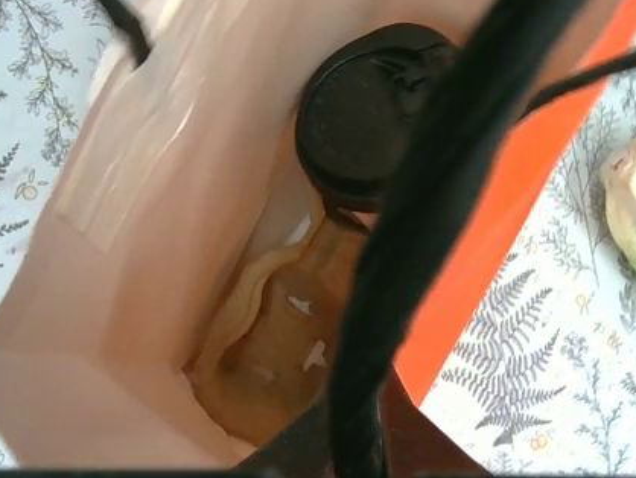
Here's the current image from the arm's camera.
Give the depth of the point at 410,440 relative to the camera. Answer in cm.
8.9
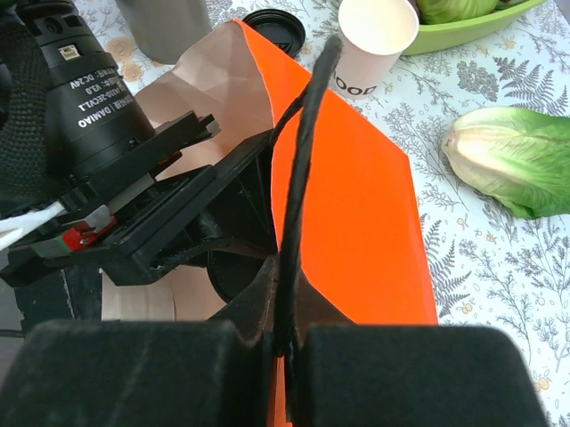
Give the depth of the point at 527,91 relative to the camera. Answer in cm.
49.6
